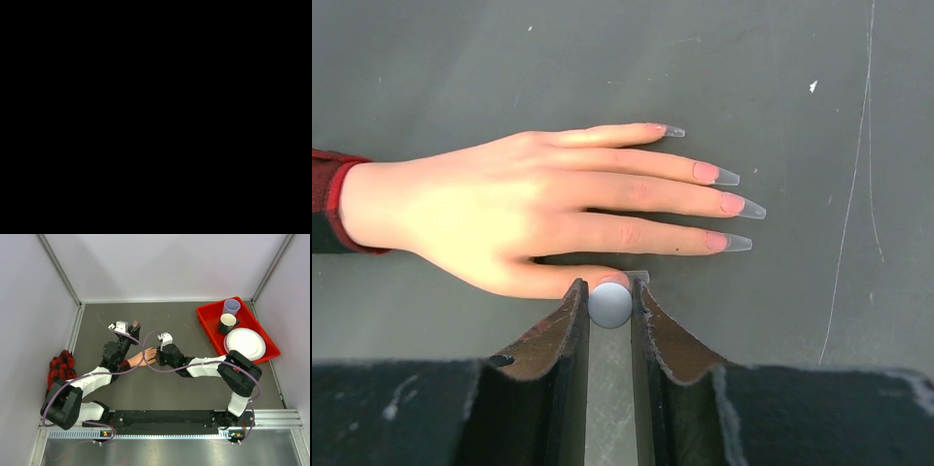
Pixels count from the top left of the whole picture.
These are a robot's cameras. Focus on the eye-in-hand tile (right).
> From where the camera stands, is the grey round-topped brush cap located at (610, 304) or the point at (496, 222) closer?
The grey round-topped brush cap located at (610, 304).
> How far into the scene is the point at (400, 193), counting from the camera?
188 millimeters.
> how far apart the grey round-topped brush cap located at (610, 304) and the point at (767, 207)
108 millimeters.
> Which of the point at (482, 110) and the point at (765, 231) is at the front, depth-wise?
The point at (765, 231).
